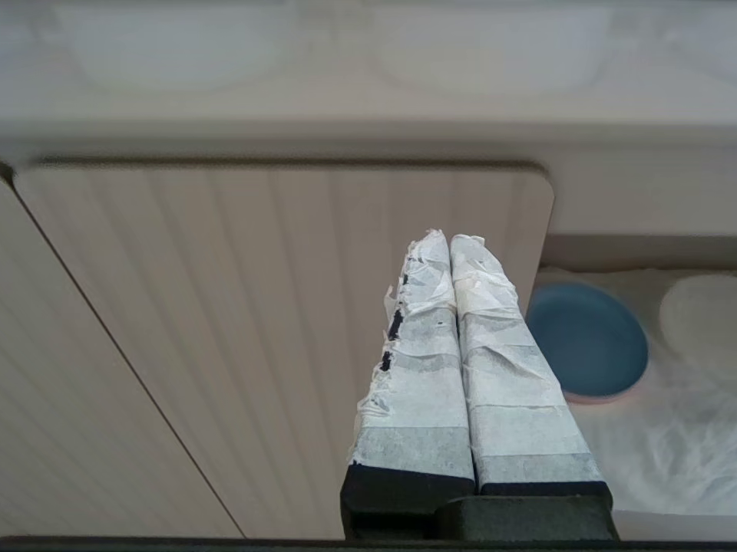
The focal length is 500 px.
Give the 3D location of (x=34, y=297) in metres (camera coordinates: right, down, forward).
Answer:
(-0.300, 0.019, 0.473)

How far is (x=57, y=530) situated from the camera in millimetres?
978

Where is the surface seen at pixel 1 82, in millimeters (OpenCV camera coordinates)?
(-272, -145, 395)

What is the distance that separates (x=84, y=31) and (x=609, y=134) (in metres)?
0.458

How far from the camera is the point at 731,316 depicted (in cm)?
72.2

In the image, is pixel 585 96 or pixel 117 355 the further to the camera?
pixel 117 355

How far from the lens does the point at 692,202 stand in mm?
356

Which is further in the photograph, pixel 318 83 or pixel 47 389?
pixel 47 389

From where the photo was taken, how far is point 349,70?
38.4 centimetres

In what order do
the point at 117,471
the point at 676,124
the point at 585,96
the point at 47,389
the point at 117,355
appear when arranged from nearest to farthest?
the point at 676,124 → the point at 585,96 → the point at 117,355 → the point at 47,389 → the point at 117,471

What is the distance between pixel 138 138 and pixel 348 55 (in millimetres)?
173

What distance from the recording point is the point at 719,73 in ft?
1.184

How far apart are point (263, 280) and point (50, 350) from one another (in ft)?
0.880

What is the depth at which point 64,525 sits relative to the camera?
3.183ft

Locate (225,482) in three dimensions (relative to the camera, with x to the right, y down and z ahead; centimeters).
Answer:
(-21.0, 30.8, 75.5)

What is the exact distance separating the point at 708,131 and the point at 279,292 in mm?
346

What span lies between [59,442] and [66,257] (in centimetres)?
39.3

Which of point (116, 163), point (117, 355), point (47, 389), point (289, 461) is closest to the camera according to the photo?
point (116, 163)

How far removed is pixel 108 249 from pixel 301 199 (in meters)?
0.174

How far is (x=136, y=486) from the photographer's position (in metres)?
0.802

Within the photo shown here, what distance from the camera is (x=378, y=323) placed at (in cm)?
46.0

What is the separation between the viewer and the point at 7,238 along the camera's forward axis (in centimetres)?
42.5

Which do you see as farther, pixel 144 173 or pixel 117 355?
pixel 117 355
